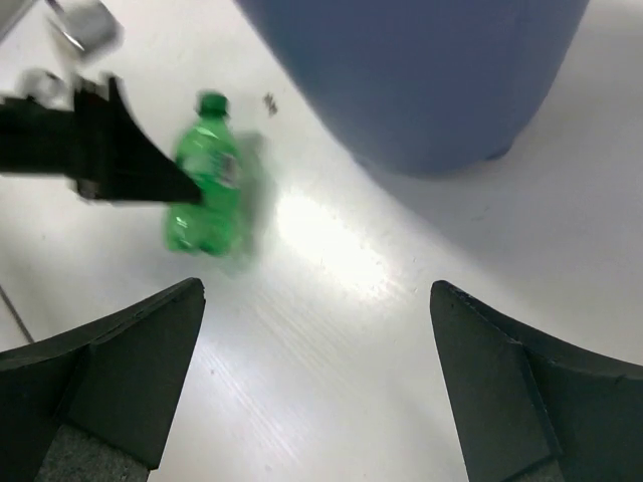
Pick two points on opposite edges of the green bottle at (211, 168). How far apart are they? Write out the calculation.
Physical size ≈ 15.6 cm
Edge pixels: (202, 251), (221, 94)
Size in pixels = √((221 − 202)² + (251 − 94)²) = 158 px
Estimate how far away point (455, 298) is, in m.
0.120
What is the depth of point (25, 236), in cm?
50.2
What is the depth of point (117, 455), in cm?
9.1
